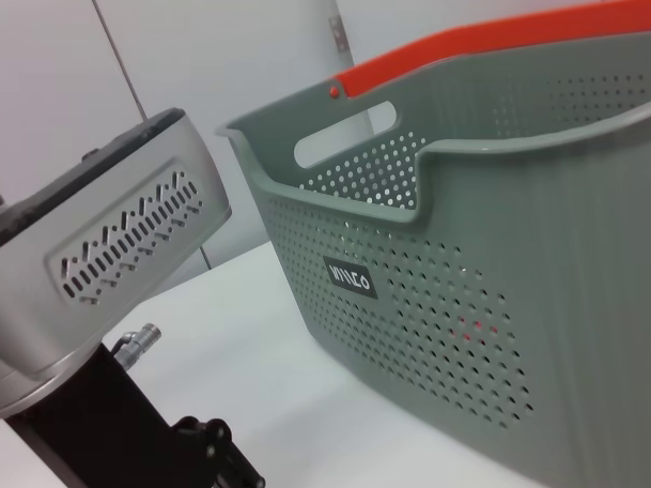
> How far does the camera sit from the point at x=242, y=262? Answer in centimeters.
78.3
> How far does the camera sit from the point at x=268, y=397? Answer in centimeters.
49.9
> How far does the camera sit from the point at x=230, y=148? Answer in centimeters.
81.3
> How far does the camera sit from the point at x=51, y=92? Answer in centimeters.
72.2
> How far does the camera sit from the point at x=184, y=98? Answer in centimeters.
77.9
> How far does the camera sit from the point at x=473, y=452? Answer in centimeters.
37.8
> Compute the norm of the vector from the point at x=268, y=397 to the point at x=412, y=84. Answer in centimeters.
29.8
